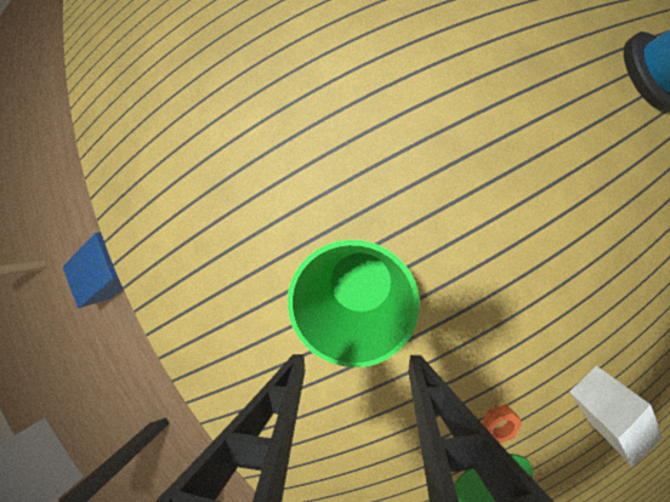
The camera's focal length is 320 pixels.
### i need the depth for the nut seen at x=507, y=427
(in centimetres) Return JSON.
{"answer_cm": 24}

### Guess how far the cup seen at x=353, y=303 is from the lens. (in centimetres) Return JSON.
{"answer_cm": 25}

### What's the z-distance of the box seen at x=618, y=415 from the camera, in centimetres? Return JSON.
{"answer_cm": 16}

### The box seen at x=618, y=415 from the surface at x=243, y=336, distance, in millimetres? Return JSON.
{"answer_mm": 330}

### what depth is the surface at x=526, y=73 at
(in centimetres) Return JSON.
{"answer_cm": 22}

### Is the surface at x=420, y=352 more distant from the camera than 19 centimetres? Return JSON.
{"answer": true}

